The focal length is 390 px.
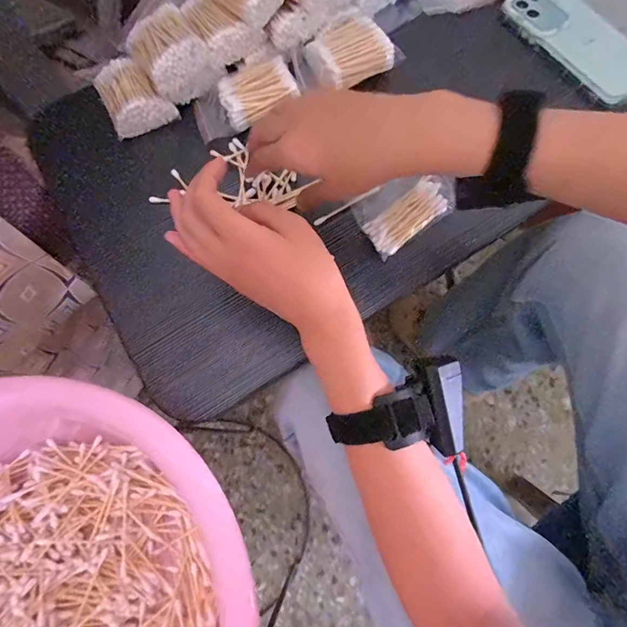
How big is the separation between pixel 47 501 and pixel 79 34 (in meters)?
1.193

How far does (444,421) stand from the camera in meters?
0.285

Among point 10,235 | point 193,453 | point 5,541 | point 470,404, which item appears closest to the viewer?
point 193,453

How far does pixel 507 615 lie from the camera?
24.8 centimetres

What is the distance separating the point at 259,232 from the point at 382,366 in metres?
0.185

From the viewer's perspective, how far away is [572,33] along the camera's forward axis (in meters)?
0.388

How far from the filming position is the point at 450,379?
28.9 centimetres

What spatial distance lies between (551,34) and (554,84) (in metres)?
0.051

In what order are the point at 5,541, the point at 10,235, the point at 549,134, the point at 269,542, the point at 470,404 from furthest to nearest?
1. the point at 470,404
2. the point at 269,542
3. the point at 10,235
4. the point at 5,541
5. the point at 549,134

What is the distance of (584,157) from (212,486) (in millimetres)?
302

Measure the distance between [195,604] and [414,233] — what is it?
35.3 centimetres

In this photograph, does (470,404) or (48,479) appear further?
(470,404)

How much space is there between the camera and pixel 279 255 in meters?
0.250

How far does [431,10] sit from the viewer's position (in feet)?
1.386

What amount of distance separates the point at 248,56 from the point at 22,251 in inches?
11.46

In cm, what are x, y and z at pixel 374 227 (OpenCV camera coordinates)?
(5.4, -7.6, 34.4)

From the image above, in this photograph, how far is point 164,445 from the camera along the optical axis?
0.881 feet

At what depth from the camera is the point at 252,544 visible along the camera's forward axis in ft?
2.421

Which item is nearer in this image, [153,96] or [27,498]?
[27,498]

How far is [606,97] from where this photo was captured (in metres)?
0.373

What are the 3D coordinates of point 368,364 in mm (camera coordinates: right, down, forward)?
(38, 35, 268)

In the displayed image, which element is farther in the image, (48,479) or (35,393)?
(48,479)

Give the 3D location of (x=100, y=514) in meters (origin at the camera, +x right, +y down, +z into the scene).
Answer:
(-0.183, 0.173, 0.336)
